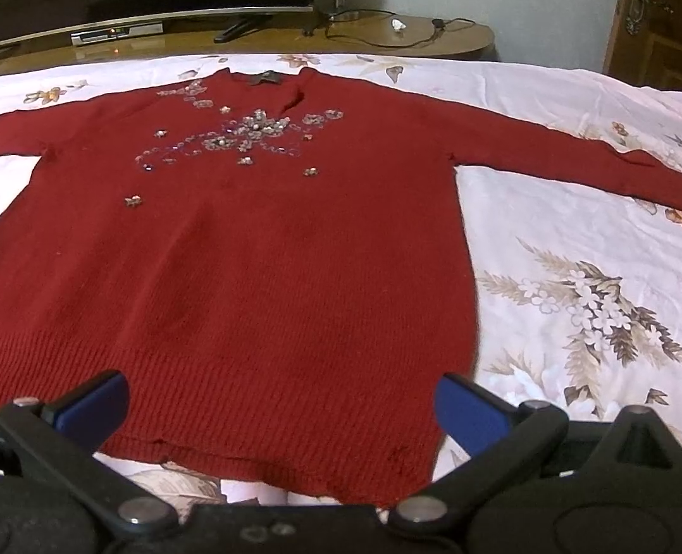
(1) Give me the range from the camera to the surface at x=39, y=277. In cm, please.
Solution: It's 31.4 cm away.
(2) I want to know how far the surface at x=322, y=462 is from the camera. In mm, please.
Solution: I'd say 244 mm.
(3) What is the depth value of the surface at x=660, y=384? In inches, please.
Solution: That's 11.8 in.
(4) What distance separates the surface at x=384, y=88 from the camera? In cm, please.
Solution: Depth: 58.9 cm.
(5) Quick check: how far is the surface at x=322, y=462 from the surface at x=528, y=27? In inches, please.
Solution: 58.0 in or so.
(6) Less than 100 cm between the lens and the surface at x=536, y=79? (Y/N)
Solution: Y.
